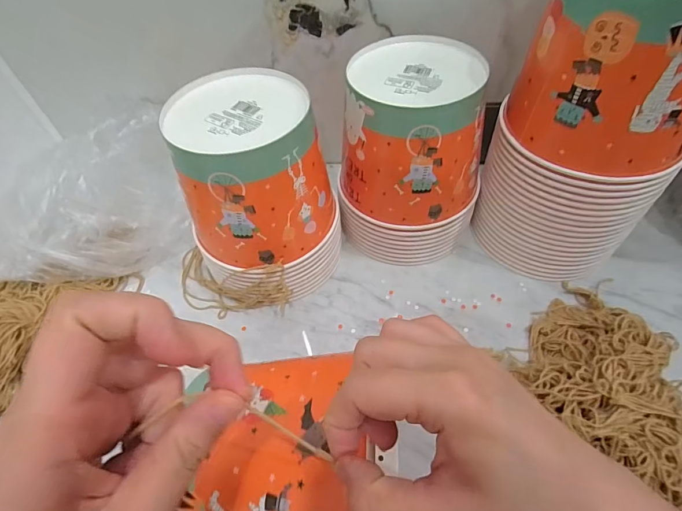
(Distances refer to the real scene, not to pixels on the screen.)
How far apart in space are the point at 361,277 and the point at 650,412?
0.286 m

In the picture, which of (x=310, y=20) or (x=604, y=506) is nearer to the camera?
(x=604, y=506)

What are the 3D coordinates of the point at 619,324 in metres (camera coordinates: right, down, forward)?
(0.259, 0.064, 0.368)

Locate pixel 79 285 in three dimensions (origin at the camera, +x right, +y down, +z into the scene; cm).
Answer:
(-30.0, 3.4, 45.7)

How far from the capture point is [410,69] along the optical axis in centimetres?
38.6

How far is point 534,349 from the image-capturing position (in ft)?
1.318

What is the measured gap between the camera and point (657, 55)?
26.9 cm

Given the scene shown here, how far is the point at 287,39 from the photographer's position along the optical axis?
0.459m

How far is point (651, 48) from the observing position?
267 mm

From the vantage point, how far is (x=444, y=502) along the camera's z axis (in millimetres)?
156

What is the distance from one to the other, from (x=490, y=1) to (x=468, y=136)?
0.177 m

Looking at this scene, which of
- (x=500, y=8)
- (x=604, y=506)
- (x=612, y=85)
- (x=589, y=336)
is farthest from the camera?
(x=500, y=8)

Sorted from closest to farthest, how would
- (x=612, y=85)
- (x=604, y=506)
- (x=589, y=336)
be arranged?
1. (x=604, y=506)
2. (x=612, y=85)
3. (x=589, y=336)

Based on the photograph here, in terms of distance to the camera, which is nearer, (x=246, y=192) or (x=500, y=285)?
(x=246, y=192)

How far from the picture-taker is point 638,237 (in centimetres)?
51.0

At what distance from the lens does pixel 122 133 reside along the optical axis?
442mm

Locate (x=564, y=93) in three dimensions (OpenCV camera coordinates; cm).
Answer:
(17.7, -12.8, 31.5)

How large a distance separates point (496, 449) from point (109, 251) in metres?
0.450

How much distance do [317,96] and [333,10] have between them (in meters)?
0.098

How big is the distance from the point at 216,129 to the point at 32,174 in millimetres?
268

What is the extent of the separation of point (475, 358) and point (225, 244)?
10.89 inches

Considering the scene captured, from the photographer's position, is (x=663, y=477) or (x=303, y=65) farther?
(x=303, y=65)

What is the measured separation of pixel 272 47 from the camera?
0.468 metres
